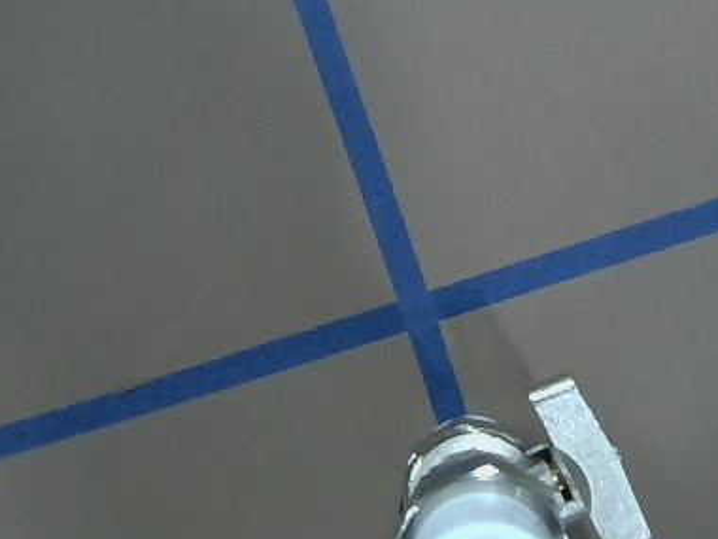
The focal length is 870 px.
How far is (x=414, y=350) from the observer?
27.3 cm

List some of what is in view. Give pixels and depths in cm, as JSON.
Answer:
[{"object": "PPR valve", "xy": [477, 519], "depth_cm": 19.5}, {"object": "blue tape crossing", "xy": [426, 309], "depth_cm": 27.2}]

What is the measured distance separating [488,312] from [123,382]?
118 mm

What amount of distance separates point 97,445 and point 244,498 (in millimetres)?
50

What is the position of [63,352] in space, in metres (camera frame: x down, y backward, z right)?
(0.026, -0.289, -0.094)

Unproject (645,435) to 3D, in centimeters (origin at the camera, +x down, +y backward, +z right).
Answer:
(5.1, -26.5, 8.8)

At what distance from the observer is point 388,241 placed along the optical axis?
10.69 inches

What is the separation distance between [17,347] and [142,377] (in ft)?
0.136

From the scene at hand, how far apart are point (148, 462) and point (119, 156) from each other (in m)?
0.098

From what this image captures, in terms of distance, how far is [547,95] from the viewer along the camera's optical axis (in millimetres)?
261

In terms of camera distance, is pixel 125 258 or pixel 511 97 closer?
pixel 511 97

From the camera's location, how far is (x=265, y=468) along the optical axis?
28.3 cm

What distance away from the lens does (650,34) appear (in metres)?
0.255

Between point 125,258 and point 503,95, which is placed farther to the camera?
point 125,258

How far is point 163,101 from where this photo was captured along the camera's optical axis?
0.278 metres

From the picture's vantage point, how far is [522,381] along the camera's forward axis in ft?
0.884

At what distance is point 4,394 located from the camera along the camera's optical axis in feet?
0.962
